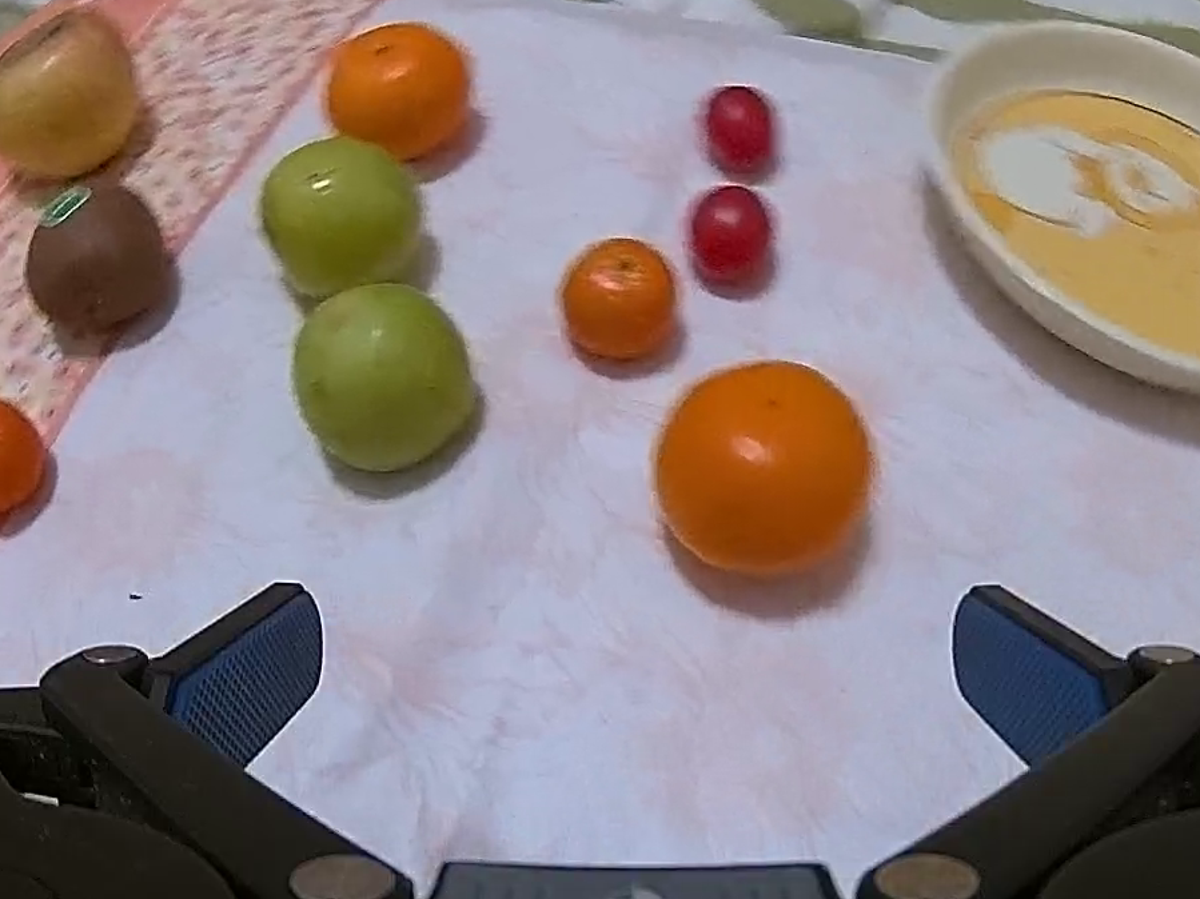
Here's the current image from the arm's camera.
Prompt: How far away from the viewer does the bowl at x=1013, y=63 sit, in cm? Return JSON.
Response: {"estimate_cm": 39.5}

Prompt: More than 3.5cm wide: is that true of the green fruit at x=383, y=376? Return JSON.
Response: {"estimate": true}

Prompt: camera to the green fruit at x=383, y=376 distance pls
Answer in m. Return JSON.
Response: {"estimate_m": 0.265}

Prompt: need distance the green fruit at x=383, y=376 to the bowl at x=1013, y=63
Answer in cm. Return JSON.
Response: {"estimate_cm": 29.6}

